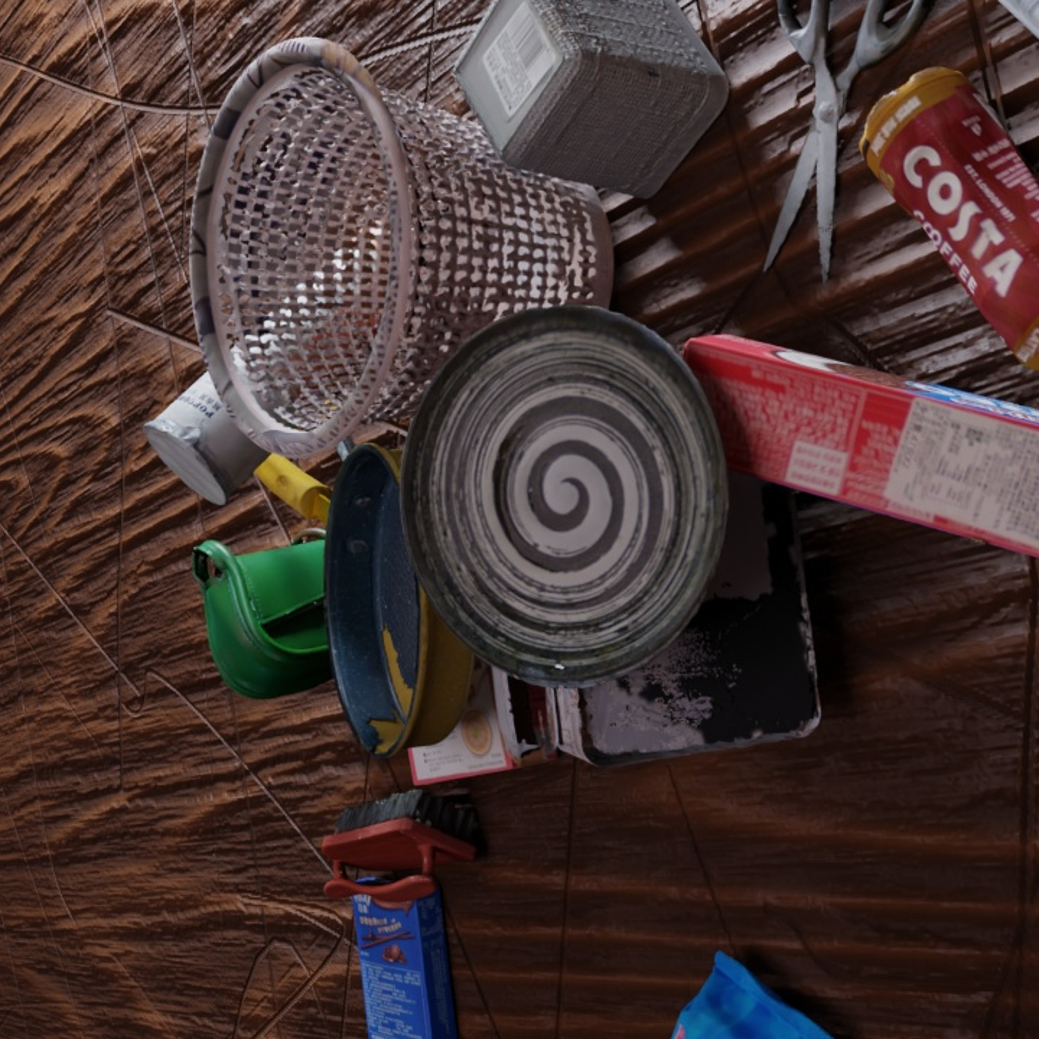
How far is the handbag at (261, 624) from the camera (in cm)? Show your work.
Opposite edges: (262, 550), (261, 699)
Real span parallel to the image plane ≈ 11.1 cm
Span in the image = √((262 - 261)² + (699 - 550)²) = 149 px
Focal length ≈ 1320 px
Depth = focal length × real span / span in the image = 1320 × 11.1 / 149 = 98.3 cm
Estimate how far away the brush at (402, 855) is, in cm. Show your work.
Opposite edges: (322, 846), (484, 846)
Real span parallel to the image plane ≈ 11.8 cm
Span in the image = 484 - 322 = 162 px
Depth = focal length × real span / span in the image = 1320 × 11.8 / 162 = 96.1 cm
